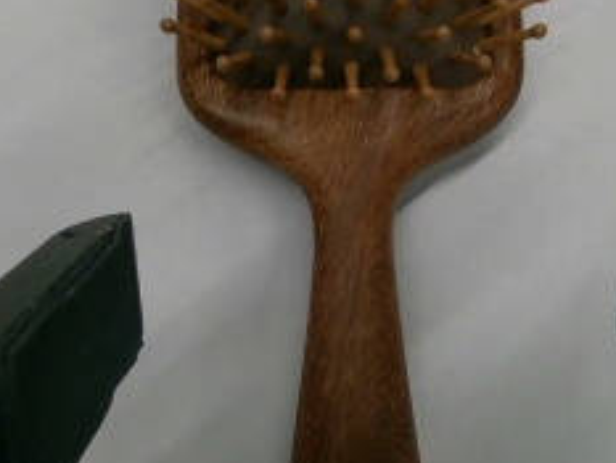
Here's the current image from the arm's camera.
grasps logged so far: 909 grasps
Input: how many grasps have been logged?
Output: 909 grasps
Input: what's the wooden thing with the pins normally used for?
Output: It's used for brushing and detangling hair.
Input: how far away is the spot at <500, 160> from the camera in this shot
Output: Somewhere near 14.3 cm.
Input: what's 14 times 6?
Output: 14 times 6 is 84.
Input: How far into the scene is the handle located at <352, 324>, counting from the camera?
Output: The camera is 11.9 cm from the handle located at <352, 324>.
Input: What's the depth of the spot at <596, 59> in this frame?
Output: Roughly 14.9 cm.
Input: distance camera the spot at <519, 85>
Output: I'd say 13.3 cm.
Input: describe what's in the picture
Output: A wooden paddle hairbrush, cut off at the top and bottom of the frame, lies on a plain white surface with a dark gripper finger at the lower left.
